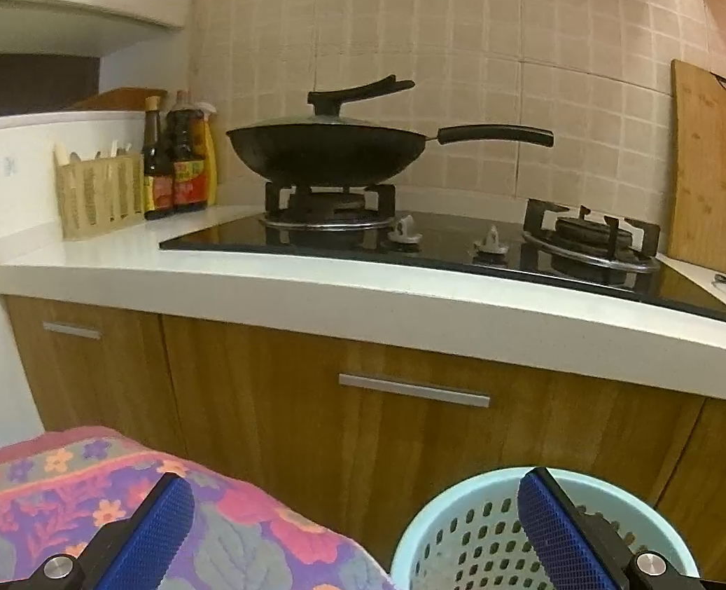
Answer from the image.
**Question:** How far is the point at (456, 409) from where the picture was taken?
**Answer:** About 39.1 centimeters from the camera.

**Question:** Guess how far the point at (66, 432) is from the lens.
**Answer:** Maybe 30.4 centimeters.

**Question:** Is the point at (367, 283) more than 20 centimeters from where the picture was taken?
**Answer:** yes

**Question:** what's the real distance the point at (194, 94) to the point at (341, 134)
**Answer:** 67.0 centimeters or so.

